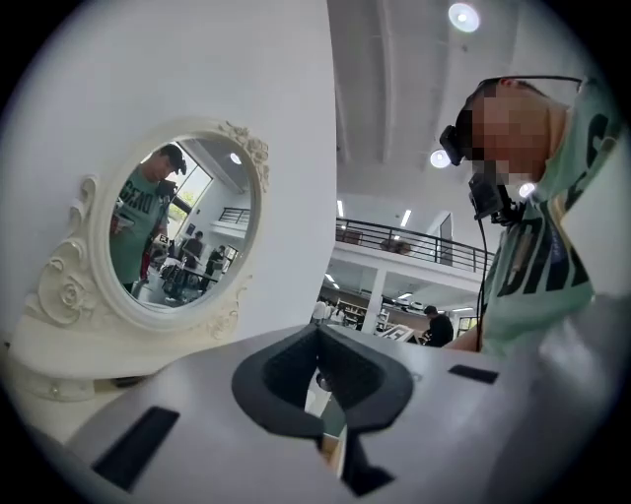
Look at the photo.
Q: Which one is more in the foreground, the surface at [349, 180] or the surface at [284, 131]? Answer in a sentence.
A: When the surface at [349, 180] and the surface at [284, 131] are compared by distance to the camera, the closer is the surface at [284, 131].
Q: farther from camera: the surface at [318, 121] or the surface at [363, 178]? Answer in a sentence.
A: Of the surface at [318, 121] and the surface at [363, 178], the one with the larger depth is the surface at [363, 178].
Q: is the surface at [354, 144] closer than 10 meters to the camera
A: Yep.
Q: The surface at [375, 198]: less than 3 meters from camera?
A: Nope.
